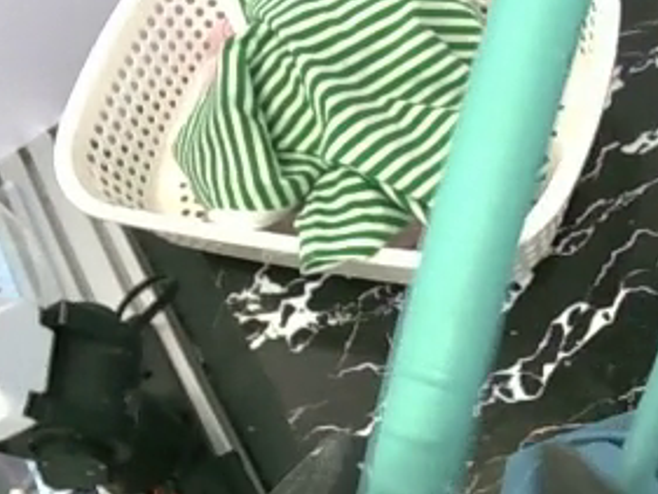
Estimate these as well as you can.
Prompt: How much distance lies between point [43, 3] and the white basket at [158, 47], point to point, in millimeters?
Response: Around 86 mm, point to point.

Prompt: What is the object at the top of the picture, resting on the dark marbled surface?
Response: It is a white plastic basket with holes in its sides.

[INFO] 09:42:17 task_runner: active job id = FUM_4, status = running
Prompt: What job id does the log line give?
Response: FUM_4

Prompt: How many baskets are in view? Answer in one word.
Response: One

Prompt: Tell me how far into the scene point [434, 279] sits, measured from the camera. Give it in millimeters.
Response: It's 102 mm away.

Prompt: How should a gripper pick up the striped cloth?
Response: Pinch a loose fold and lift gently.

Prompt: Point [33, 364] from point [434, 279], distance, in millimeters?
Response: The distance is about 405 mm.

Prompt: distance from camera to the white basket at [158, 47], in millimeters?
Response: About 709 mm from the camera.

